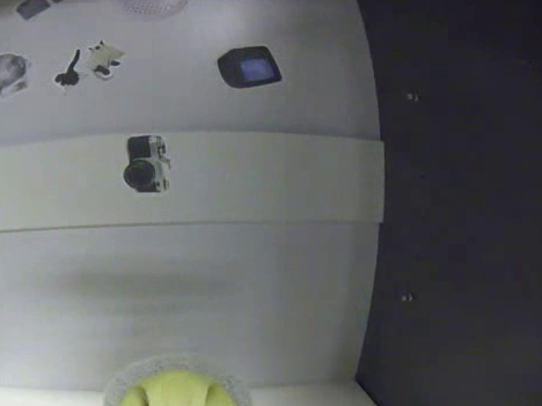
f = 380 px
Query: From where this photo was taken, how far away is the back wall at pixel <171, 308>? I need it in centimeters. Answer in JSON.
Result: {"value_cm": 25.6}
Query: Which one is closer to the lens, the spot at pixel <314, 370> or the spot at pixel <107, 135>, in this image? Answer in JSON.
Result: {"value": "spot at pixel <107, 135>"}
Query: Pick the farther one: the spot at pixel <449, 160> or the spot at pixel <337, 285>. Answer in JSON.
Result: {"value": "spot at pixel <337, 285>"}
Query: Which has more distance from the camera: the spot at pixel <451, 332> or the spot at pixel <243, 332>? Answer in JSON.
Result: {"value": "spot at pixel <243, 332>"}
